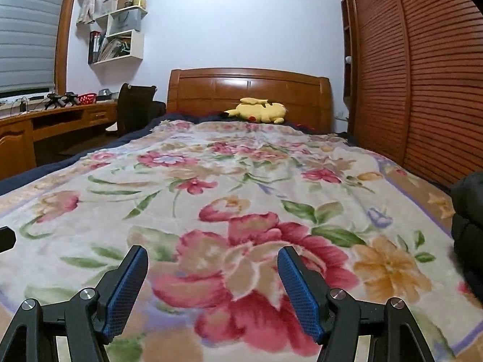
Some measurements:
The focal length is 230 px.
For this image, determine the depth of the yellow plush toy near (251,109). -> Roughly 161.3 centimeters.
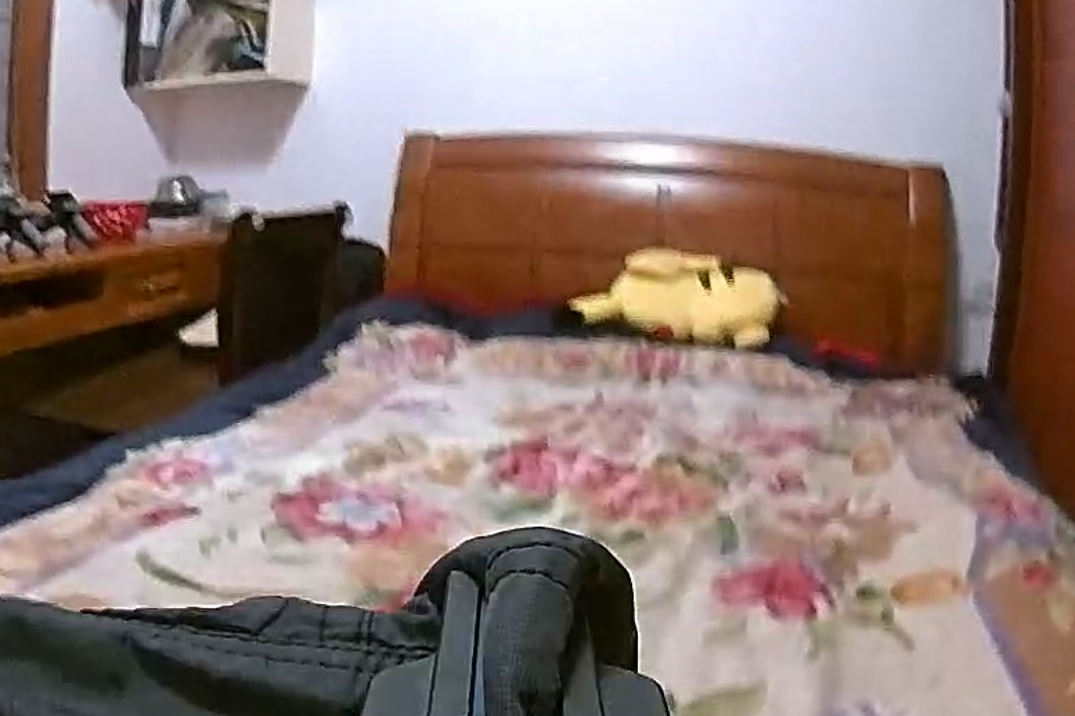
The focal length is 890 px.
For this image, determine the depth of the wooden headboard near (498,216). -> Roughly 224.0 centimeters.
